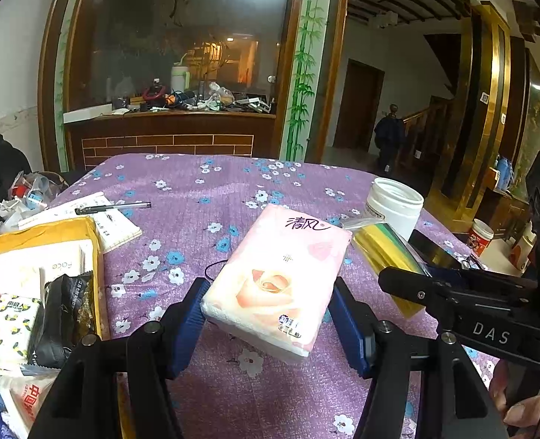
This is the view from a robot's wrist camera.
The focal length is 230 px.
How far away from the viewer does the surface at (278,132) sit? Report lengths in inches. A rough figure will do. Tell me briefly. From the lens, the surface at (278,132) is about 44 in away.
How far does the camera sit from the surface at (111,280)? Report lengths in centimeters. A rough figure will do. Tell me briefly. The surface at (111,280) lies at roughly 21 cm from the camera.
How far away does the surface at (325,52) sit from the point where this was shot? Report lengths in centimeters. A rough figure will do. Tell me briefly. The camera is separated from the surface at (325,52) by 101 cm.
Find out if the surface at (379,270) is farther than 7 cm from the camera Yes
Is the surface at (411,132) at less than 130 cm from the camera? No
